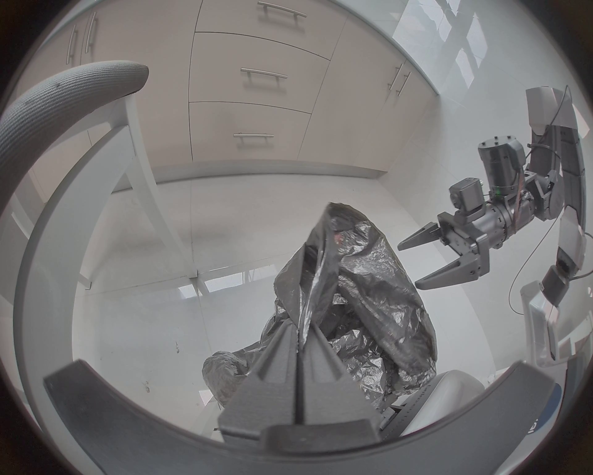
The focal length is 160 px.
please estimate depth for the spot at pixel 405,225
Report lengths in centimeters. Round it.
Roughly 89cm.

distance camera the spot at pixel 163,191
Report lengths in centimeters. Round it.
That's 53cm.

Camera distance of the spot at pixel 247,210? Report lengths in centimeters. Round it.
That's 59cm.

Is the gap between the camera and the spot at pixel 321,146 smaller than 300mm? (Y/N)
N.

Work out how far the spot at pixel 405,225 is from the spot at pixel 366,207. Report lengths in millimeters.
That's roughly 318mm.

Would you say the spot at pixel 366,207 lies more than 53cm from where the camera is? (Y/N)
Y.

